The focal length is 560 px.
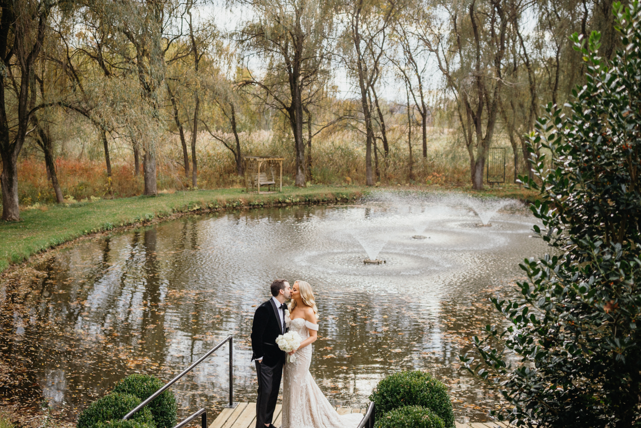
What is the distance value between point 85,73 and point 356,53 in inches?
640

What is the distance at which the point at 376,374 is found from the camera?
8.74 m

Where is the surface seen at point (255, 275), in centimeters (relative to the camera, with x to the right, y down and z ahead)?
(-168, 160, 1453)

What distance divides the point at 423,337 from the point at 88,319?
6.53 meters

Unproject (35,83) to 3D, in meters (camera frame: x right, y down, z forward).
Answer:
(-11.82, -5.39, 22.86)

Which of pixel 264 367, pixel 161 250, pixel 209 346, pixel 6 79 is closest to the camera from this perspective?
pixel 264 367

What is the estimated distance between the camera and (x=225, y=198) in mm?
27837

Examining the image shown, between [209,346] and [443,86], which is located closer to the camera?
[209,346]

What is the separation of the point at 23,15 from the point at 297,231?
452 inches

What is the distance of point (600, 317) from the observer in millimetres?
3244

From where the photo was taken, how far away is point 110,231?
20362 mm

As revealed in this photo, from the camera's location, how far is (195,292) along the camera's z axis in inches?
512

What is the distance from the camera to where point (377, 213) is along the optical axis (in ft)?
85.1

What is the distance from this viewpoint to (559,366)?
3571mm

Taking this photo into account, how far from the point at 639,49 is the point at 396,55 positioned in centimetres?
3372

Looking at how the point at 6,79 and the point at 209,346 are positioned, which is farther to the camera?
the point at 6,79

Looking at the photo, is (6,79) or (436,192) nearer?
(6,79)

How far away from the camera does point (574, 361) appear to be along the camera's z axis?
3.53m

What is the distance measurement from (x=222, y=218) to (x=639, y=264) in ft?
73.0

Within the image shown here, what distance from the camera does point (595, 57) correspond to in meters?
3.59

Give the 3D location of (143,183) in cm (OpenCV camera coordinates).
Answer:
(-981, -167, 3080)

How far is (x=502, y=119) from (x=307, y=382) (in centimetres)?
3107

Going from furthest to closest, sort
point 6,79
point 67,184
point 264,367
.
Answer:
point 67,184 → point 6,79 → point 264,367
